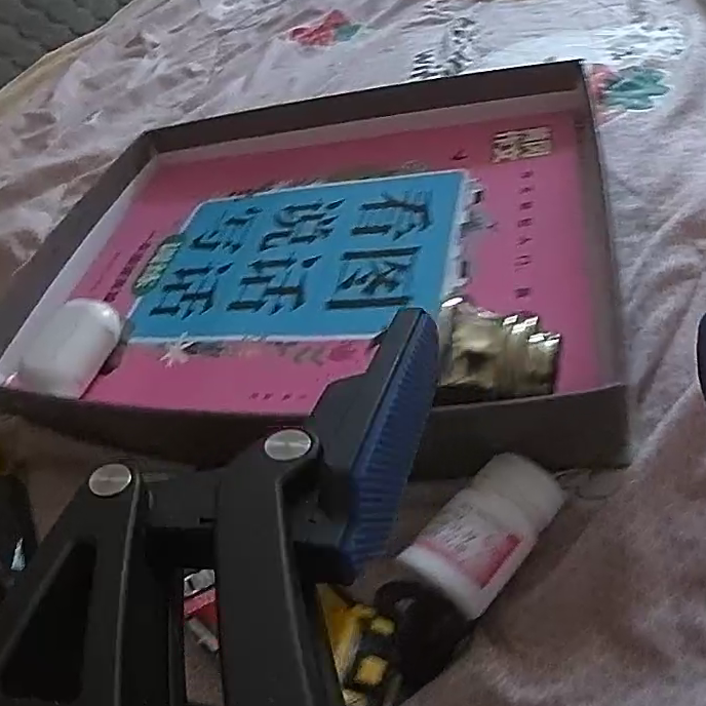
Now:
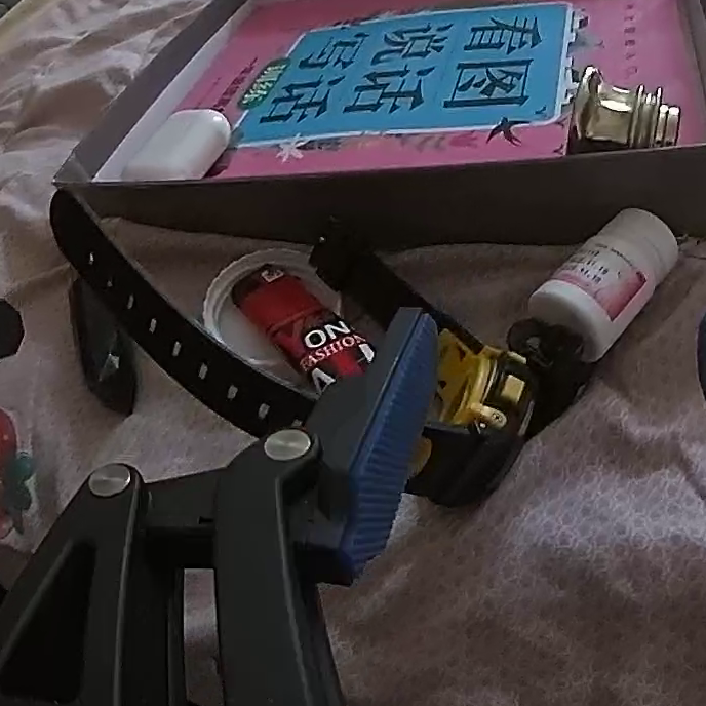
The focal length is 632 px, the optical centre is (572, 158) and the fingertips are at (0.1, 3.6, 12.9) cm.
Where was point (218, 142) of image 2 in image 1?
[107, 339]
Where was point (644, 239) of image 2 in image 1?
[518, 491]
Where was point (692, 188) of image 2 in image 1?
[574, 425]
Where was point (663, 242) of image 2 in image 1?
[540, 493]
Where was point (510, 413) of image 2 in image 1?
[370, 694]
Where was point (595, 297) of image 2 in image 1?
[460, 567]
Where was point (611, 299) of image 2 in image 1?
[478, 568]
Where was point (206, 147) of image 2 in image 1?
[94, 346]
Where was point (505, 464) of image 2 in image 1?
out of view
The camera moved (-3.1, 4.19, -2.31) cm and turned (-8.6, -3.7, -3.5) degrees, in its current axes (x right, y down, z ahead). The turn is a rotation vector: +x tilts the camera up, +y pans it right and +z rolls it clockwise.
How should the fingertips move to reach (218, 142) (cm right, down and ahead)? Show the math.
In image 1: (107, 339)
Lens distortion: too large to triangulate
Estimated depth: about 26.3 cm
Right of the camera: about -16.6 cm
Down from the camera: about -0.8 cm
Offset = (right, down, depth) - fingertips = (-16.6, -0.8, 26.3) - (0.1, 3.6, 12.9) = (-16.7, -4.4, 13.4) cm
Would closing now pinch that exact spot? no
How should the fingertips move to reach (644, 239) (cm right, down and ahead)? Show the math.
In image 1: (518, 491)
Lens distortion: too large to triangulate
Estimated depth: about 19.0 cm
Right of the camera = (x - centre x) * depth / focal length = (644 - 572) * 19.0 / 632 = 2.2 cm
Down from the camera = (y - centre y) * depth / focal length = (239 - 158) * 19.0 / 632 = 2.4 cm
Offset = (right, down, depth) - fingertips = (2.2, 2.4, 19.0) - (0.1, 3.6, 12.9) = (2.1, -1.2, 6.1) cm
Would closing now pinch that exact spot? no
